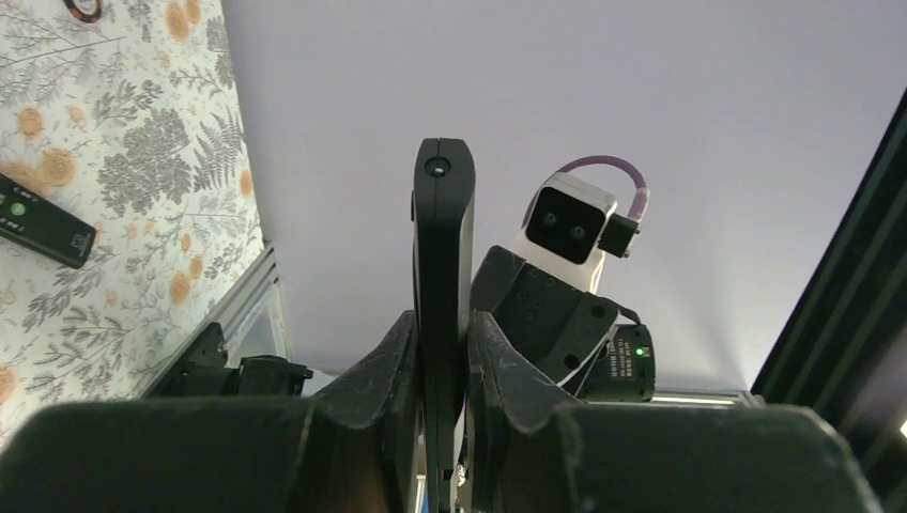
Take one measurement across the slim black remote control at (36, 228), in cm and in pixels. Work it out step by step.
Physical size ≈ 3.7 cm
Edge pixels: (26, 247), (51, 203)
Size in pixels = √((51 - 26)² + (247 - 203)²) = 51 px
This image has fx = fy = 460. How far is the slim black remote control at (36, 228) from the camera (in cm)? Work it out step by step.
Distance = focal length · physical size / size in pixels = 460 · 3.7 / 51 = 33.4 cm
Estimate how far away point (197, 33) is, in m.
0.556
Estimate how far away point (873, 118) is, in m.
0.650
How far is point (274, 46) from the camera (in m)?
0.652
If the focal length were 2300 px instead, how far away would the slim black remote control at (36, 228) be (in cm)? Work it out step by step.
Distance = focal length · physical size / size in pixels = 2300 · 3.7 / 51 = 166.9 cm
